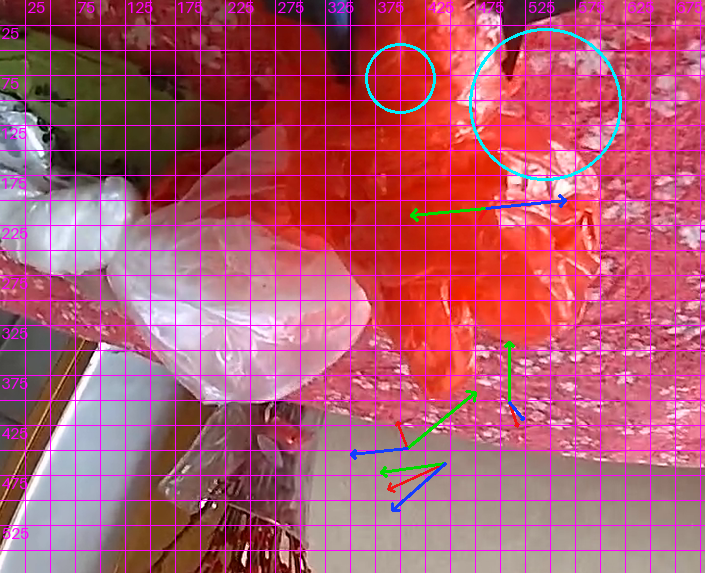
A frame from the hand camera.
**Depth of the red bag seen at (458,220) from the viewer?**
~111mm

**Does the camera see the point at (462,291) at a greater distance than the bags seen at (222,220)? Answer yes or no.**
no

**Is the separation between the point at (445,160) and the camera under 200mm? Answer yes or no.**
yes

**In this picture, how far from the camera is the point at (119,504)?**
~802mm

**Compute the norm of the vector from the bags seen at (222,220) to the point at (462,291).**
~80mm

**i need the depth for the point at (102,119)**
~188mm

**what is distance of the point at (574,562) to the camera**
~696mm

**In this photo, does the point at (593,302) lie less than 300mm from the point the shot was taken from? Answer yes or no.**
yes

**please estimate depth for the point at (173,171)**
~183mm

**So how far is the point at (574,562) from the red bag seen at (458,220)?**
~746mm

